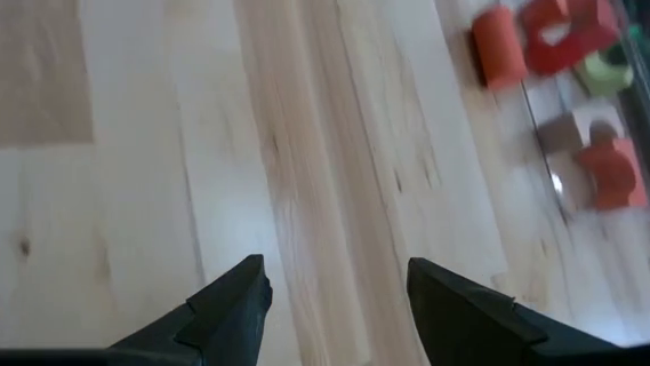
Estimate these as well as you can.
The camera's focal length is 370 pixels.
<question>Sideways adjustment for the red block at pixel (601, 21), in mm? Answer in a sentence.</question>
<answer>The lateral move that lines the hand up with the red block at pixel (601, 21) is 215 mm to the right.</answer>
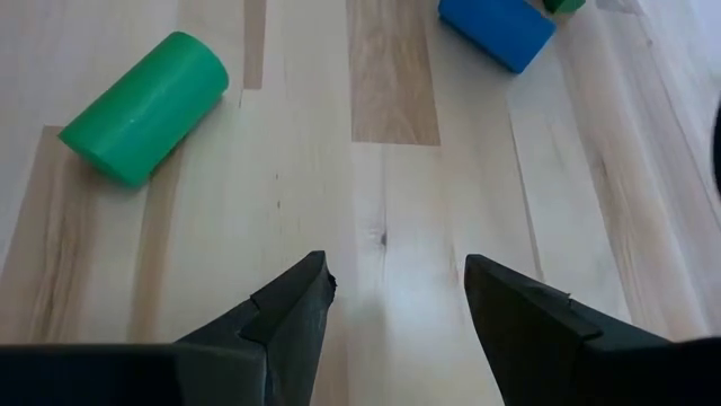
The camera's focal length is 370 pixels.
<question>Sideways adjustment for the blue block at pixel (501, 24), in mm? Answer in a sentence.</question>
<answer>The lateral move that lines the hand up with the blue block at pixel (501, 24) is 64 mm to the right.</answer>
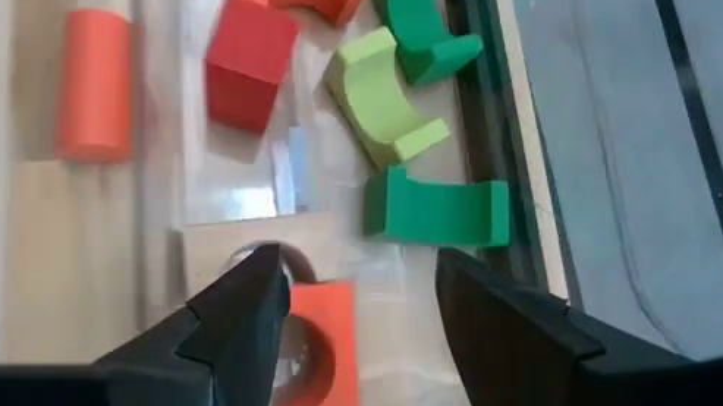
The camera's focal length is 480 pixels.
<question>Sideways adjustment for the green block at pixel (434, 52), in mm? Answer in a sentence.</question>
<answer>The lateral move that lines the hand up with the green block at pixel (434, 52) is 46 mm to the right.</answer>
